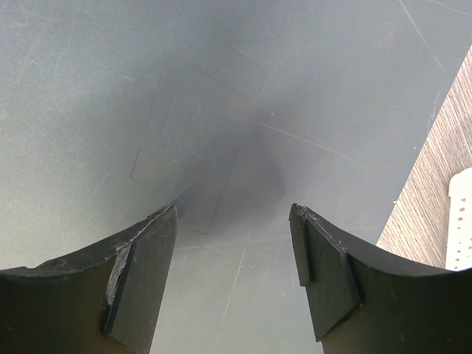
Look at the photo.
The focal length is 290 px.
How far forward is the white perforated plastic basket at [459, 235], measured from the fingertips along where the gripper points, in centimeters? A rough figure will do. 5 cm
